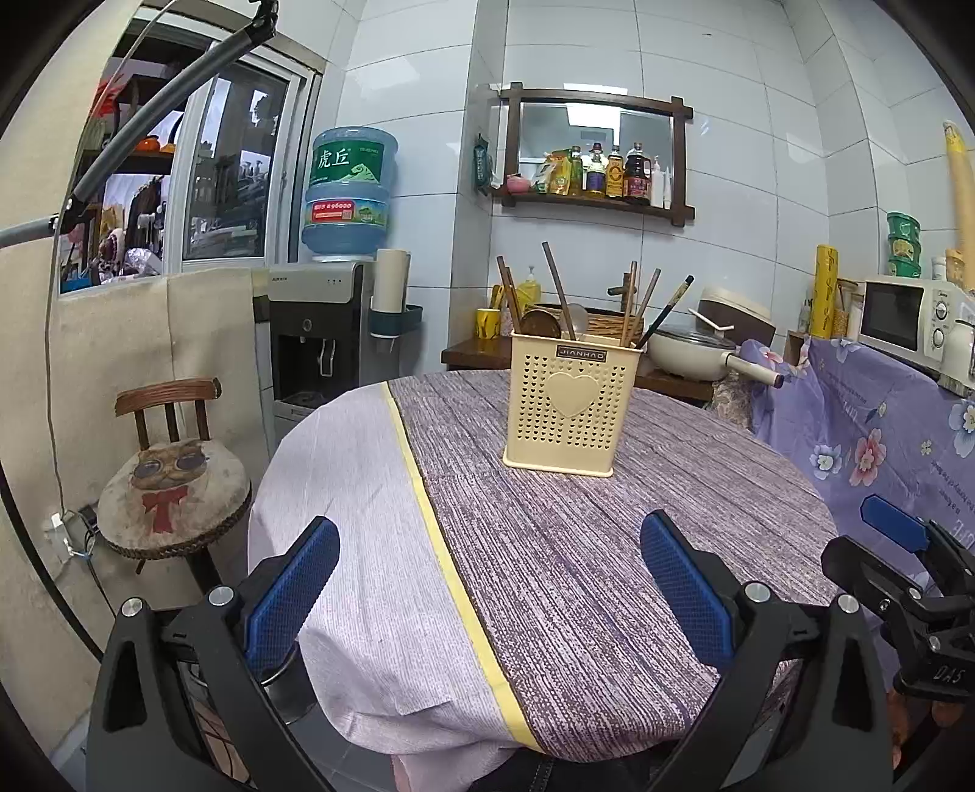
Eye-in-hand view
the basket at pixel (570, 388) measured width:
13 cm
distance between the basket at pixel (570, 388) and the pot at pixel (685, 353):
69 cm
